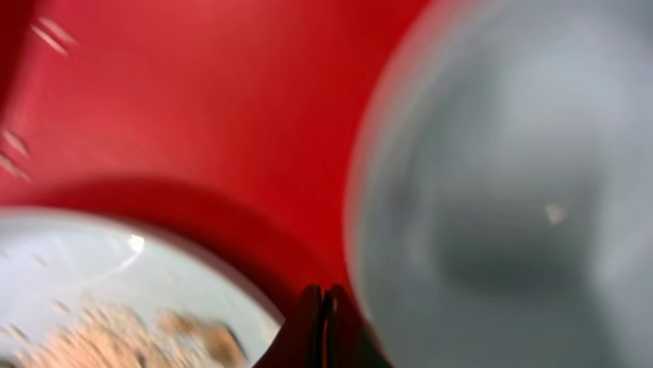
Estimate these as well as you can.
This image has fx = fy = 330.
What is the depth value of the large light blue plate @ <92, 276>? Reply in plain English.
Answer: 12.8cm from the camera.
Estimate the distance between the camera and the bowl @ <501, 194>. Reply in plain English.
Answer: The depth is 11.2cm.
Looking at this photo, what's the depth of the spot at pixel <518, 172>? Reply in plain English.
Answer: The spot at pixel <518, 172> sits about 10.9cm away.
How much farther away does the spot at pixel <251, 255> sit than the spot at pixel <194, 25>? Reply in plain English.
Answer: It's 2.2cm farther away.
What is the distance between the camera and the spot at pixel <592, 78>? Reply in plain English.
Answer: I'd say 10.0cm.
How far from the camera would you say the spot at pixel <67, 338> is? Reply in plain English.
Answer: Somewhere near 13.4cm.
